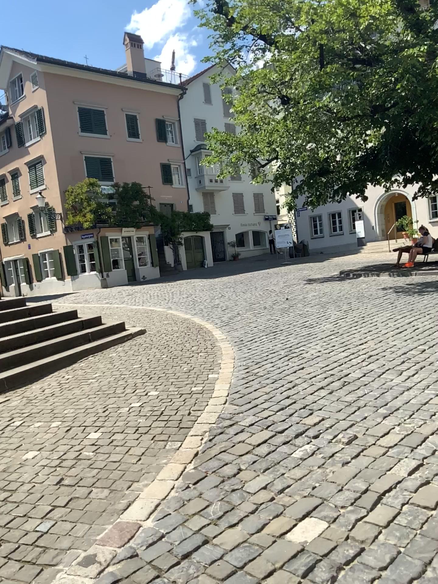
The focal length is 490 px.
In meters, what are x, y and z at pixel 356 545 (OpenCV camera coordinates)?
(0.58, 1.10, 2.09)

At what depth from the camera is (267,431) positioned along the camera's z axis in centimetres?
346

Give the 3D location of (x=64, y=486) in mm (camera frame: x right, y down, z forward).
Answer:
(-947, 1188, 2953)

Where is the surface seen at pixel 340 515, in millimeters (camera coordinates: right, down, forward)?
(573, 1075, 2322)

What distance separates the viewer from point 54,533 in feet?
8.09

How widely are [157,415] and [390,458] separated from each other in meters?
1.94

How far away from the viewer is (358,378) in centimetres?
418

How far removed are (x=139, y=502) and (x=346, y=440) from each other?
1357mm

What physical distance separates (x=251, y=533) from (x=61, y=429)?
2.21 metres

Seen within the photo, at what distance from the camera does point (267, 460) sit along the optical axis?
302 centimetres

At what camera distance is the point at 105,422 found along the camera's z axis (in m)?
4.05

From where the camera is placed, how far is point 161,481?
2.89m

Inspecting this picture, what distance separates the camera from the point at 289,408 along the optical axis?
12.5ft

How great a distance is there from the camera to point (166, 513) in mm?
2545

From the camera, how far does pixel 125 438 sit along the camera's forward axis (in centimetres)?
365
